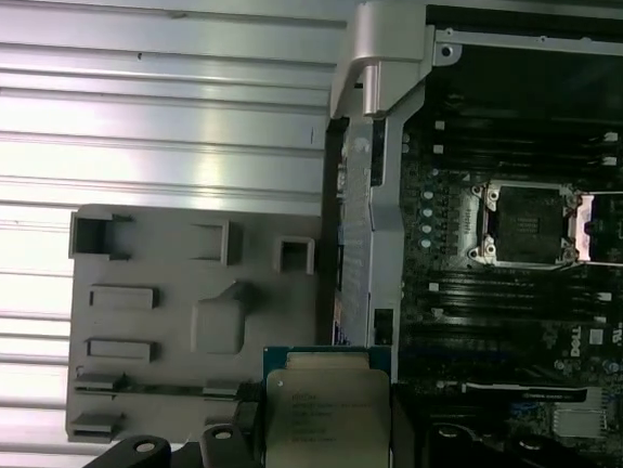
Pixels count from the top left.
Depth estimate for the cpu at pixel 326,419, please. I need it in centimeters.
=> approximately 14.2 centimeters
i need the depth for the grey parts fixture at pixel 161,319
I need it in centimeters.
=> approximately 37.2 centimeters
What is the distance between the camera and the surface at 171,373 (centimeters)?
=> approximately 37.3 centimeters
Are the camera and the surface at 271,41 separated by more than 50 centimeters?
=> no
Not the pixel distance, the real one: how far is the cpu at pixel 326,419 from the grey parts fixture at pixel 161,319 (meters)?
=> approximately 0.268 meters
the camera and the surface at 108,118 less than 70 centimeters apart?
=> yes
